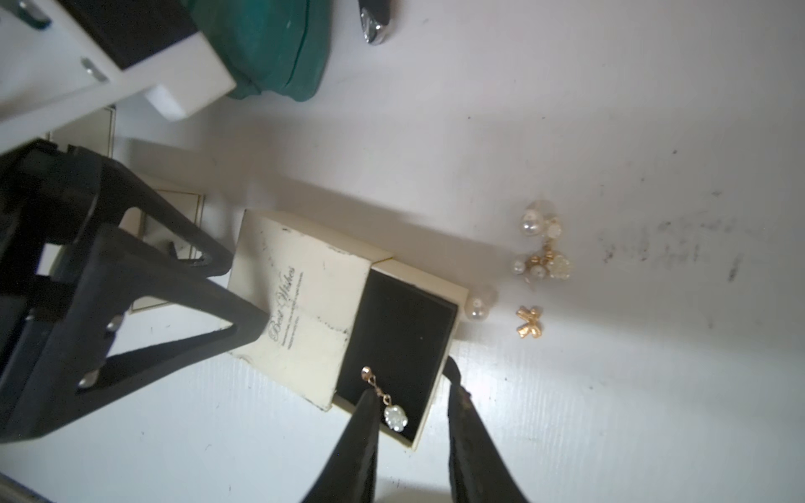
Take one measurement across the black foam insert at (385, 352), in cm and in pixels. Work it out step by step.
True size ≈ 4.5 cm
Edge pixels: (349, 341), (438, 370)
Size in the image = √((438 - 349)² + (370 - 341)²) = 94 px
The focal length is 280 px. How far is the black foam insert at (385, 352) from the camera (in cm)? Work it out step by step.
Depth = focal length · true size / size in the image = 280 · 4.5 / 94 = 13.4 cm
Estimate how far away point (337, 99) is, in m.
0.17
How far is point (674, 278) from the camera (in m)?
0.13
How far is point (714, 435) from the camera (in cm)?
13.2
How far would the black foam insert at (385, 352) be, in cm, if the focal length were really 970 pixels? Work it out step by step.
Depth = focal length · true size / size in the image = 970 · 4.5 / 94 = 46.4 cm
